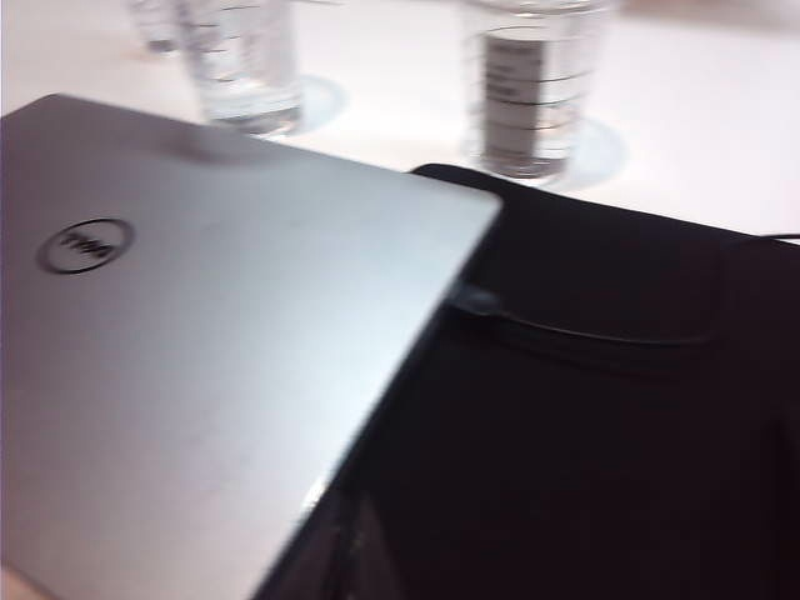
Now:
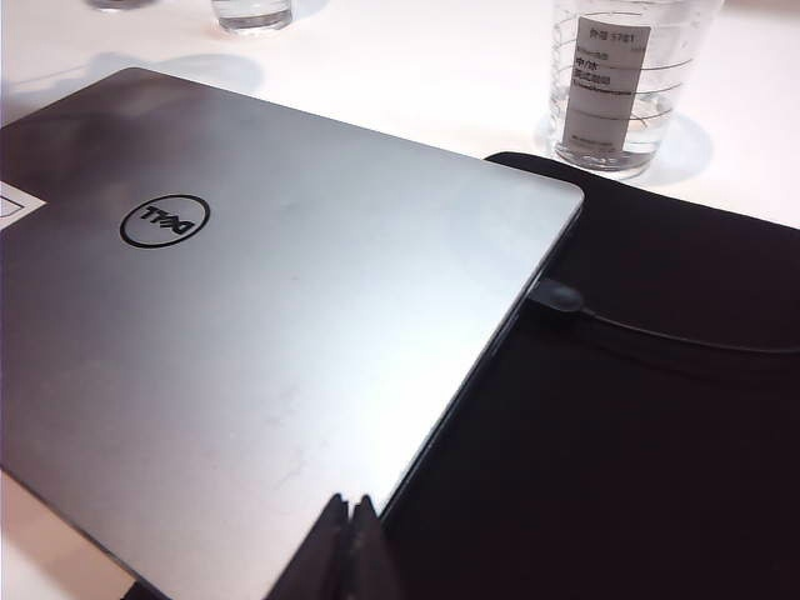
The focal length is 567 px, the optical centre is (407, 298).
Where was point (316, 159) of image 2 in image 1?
[241, 178]
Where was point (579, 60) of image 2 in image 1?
[488, 75]
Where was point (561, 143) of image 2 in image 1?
[482, 153]
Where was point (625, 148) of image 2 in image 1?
[540, 155]
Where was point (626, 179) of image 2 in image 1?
[546, 185]
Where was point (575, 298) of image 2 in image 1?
[493, 301]
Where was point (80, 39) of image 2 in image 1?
[3, 67]
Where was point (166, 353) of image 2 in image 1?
[85, 379]
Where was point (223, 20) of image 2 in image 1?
[149, 43]
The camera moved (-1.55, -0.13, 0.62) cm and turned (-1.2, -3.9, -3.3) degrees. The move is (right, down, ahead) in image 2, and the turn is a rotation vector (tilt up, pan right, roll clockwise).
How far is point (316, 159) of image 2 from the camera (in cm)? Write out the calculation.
Match in image 1: (241, 178)
Lens distortion: small
Corrected for the turn = (241, 178) rotated by (1.2, 3.9, 3.3) degrees = (289, 160)
Shift in x = 289 - 316 = -27 px
Pixels from centre = 289 - 407 = -118 px
Depth = (focal length × move right - pixels from centre × move ahead) / shift = (567 × (-1.55) - (-118) × 0.62) / (-27) = (-878.85 - (-73.16)) / (-27) = -805.69 / (-27) = 29.8 cm
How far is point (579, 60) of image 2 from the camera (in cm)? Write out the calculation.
Match in image 1: (488, 75)
Lens distortion: small
Corrected for the turn = (488, 75) rotated by (1.2, 3.9, 3.3) degrees = (542, 64)
Shift in x = 542 - 579 = -37 px
Pixels from centre = 542 - 407 = 135 px
Depth = (focal length × move right - pixels from centre × move ahead) / shift = (567 × (-1.55) - 135 × 0.62) / (-37) = (-878.85 - 83.7) / (-37) = -962.55 / (-37) = 26.0 cm
